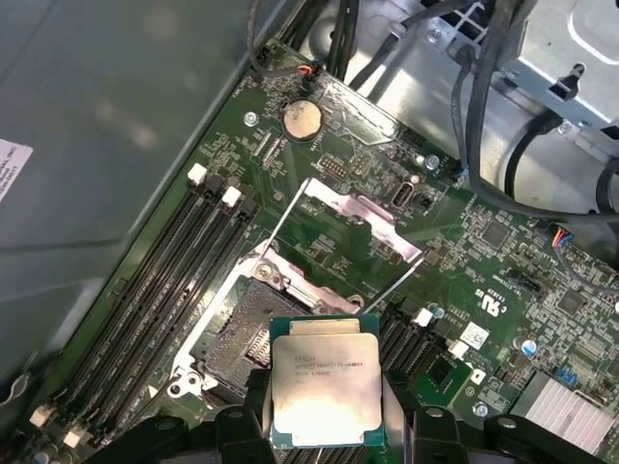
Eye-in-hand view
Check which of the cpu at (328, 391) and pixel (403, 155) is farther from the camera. Pixel (403, 155) is deeper.
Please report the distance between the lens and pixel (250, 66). Pixel (250, 66) sits about 205mm away.
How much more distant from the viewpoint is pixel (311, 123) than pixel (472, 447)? 97mm behind.
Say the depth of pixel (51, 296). I'd say 168mm.
